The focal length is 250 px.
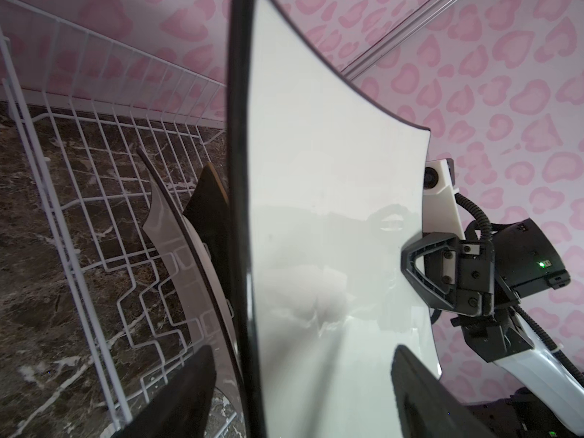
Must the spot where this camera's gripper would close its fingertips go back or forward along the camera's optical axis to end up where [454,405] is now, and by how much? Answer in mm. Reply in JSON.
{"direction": "back", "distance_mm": 31}

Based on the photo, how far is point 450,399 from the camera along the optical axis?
0.065 metres

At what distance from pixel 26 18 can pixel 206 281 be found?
0.350 metres

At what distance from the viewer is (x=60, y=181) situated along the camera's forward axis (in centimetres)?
32.5

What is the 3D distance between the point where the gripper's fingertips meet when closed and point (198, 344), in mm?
283

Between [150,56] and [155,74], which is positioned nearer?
[150,56]

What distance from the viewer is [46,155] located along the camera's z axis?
32.3 cm

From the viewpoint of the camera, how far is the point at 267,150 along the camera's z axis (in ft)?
0.200

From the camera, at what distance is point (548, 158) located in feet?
1.838

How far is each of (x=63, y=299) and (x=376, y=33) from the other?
2.539 ft

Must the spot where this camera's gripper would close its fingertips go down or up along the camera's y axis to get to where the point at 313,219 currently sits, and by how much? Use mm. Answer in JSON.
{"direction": "up", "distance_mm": 51}

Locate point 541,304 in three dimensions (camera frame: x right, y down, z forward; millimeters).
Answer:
(662, 212, 622)

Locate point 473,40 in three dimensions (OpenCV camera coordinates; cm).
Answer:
(44.3, -40.6, 57.8)

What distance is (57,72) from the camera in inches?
13.53

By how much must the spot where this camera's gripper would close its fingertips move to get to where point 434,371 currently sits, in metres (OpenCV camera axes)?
(0.132, 0.083, 0.131)

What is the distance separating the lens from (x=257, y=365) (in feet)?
0.226

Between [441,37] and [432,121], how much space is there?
188 mm

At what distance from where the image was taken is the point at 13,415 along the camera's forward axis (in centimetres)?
23.3

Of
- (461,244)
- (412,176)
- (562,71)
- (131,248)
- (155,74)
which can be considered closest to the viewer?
(412,176)

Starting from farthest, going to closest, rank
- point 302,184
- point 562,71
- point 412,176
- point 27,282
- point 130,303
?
point 562,71 → point 130,303 → point 27,282 → point 412,176 → point 302,184

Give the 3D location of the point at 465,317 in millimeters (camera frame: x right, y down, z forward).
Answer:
(211, 112, 290)

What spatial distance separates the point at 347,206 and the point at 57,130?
42.9 cm

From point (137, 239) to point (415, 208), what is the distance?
1.218ft

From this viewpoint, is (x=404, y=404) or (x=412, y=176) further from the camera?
(x=412, y=176)

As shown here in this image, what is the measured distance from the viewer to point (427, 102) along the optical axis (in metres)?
0.649

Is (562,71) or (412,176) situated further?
(562,71)
